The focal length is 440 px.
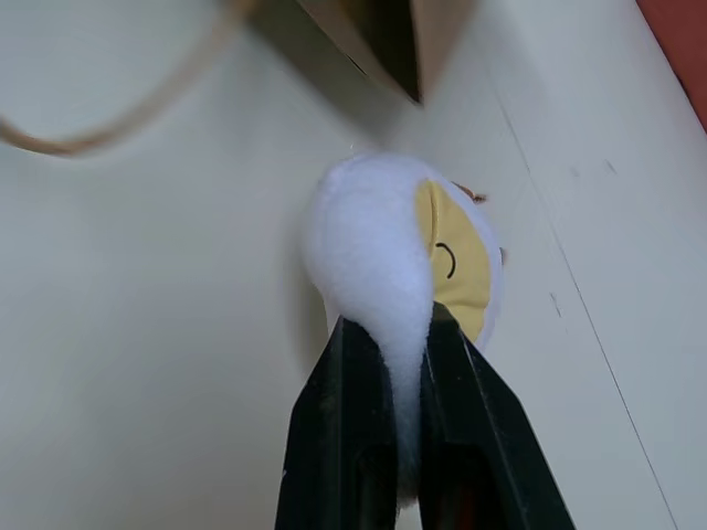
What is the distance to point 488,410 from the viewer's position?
6.2cm

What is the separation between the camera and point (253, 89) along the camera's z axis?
14.7cm

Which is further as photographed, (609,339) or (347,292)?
(609,339)

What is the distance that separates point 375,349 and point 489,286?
0.205 feet

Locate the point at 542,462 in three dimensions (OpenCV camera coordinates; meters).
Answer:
(0.027, 0.027, 0.059)

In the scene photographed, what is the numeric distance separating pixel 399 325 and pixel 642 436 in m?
0.221

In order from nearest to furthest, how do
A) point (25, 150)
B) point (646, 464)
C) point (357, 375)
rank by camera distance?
point (357, 375) → point (25, 150) → point (646, 464)

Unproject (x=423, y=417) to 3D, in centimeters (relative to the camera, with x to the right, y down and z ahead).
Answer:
(1.1, 2.3, 6.5)

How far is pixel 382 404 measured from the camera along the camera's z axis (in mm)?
62

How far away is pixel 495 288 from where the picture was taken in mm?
128

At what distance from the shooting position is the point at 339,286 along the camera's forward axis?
0.257 ft

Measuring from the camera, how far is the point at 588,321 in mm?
227

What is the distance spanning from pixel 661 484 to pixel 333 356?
0.776ft

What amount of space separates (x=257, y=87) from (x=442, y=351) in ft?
0.388

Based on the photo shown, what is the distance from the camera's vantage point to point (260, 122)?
146mm

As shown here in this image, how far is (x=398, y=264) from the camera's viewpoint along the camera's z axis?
0.076 meters

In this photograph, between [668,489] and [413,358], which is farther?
[668,489]

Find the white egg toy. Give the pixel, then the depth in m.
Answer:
(376, 253), 0.078 m
